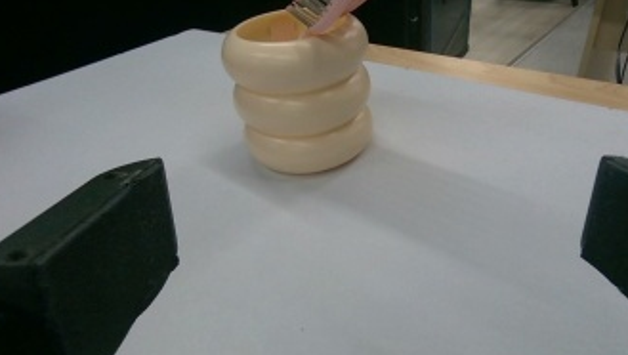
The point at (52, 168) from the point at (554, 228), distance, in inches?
It's about 15.4 inches.
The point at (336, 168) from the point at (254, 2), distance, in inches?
It's about 49.3 inches.
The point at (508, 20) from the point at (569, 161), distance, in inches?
It's about 111.5 inches.
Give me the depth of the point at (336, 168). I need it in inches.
Roughly 12.4 inches from the viewpoint.
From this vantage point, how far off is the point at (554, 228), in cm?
The depth is 23.3 centimeters.
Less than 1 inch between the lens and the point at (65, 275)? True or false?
false
